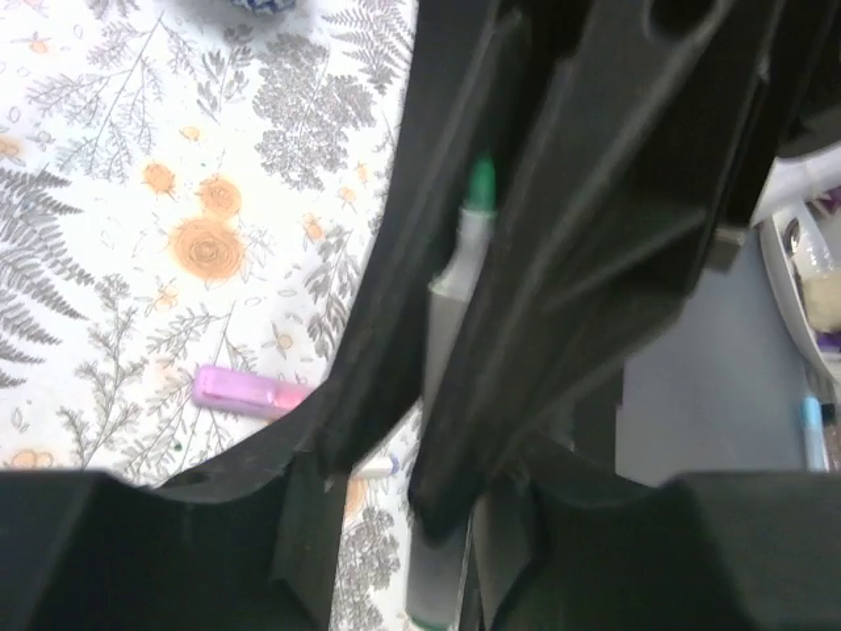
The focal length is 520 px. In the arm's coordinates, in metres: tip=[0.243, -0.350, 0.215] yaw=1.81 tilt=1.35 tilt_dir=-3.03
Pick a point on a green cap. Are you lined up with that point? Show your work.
Green cap: pixel (482, 176)
Where the gripper would land if lowered straight down: (405, 382)
Error right in the image ~ -0.028 m (as if seen from straight overhead; perspective puts the point's pixel right of the landing spot)
Error up in the image ~ 0.008 m
Image right, in the arm's axes = (cos(yaw), sin(yaw)) = (cos(1.81), sin(1.81)) = (-0.237, 0.972)
Image up, in the arm's axes = (-sin(yaw), cos(yaw)) = (-0.972, -0.237)
Move = error right * image right + error up * image up = -0.028 * (-0.237, 0.972) + 0.008 * (-0.972, -0.237) = (-0.001, -0.029) m
Goal = tip + move = (0.243, -0.350) + (-0.001, -0.029) = (0.242, -0.379) m
Length of the move = sqrt((-0.001)**2 + (-0.029)**2) = 0.029 m
Lined up (within 0.02 m)? 0.029 >= 0.02, so no
